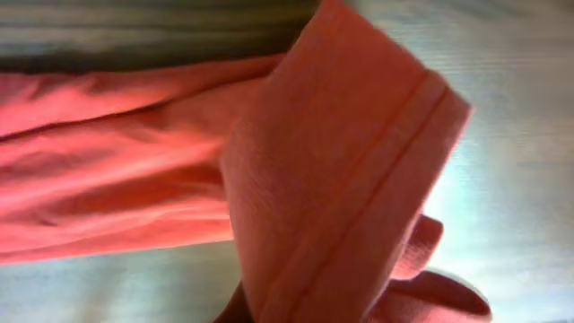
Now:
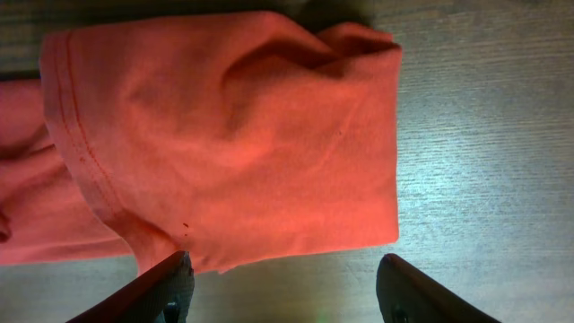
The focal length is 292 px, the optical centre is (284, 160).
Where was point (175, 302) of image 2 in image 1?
on the gripper
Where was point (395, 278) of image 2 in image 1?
on the gripper
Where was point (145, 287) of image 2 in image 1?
on the gripper
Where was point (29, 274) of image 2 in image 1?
out of view
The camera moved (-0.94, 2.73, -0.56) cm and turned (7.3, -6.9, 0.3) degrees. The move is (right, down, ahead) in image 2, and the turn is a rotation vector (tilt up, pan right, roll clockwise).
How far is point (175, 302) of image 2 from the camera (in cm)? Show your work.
Same point in image 1: it moves with the camera, so can't triangulate
Depth by eye ≈ 8.2 cm
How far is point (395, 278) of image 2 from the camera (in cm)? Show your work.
Same point in image 1: it moves with the camera, so can't triangulate
Depth by eye ≈ 8.0 cm
